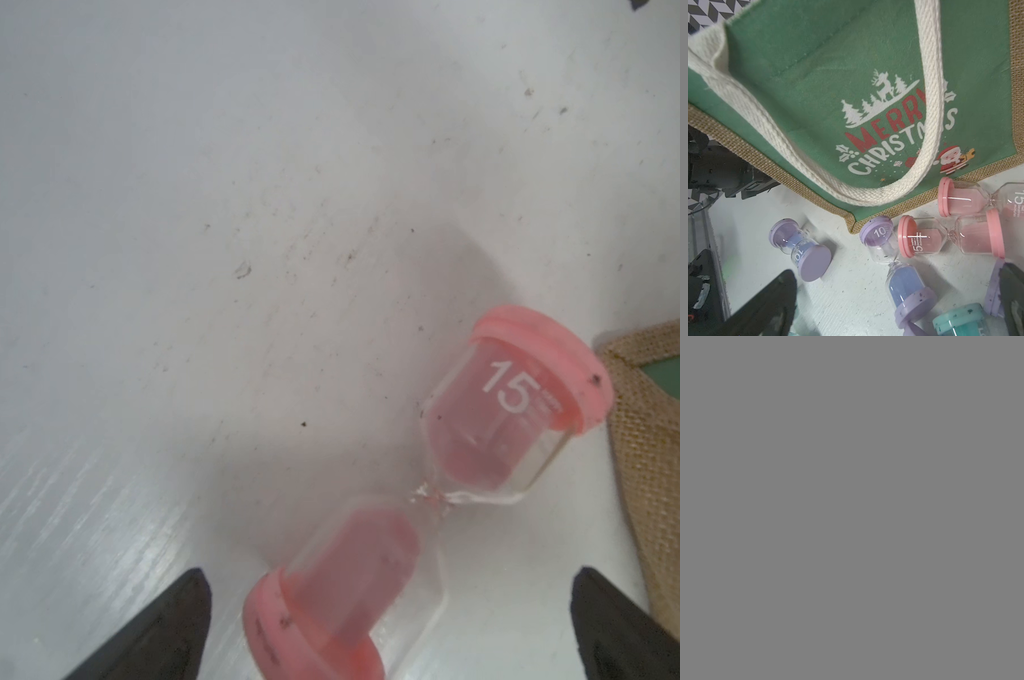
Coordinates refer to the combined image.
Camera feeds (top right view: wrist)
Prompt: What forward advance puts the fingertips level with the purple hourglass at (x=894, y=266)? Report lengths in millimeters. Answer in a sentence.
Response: In the pointing direction, the distance still to close between the jaws and the purple hourglass at (x=894, y=266) is 87 mm.

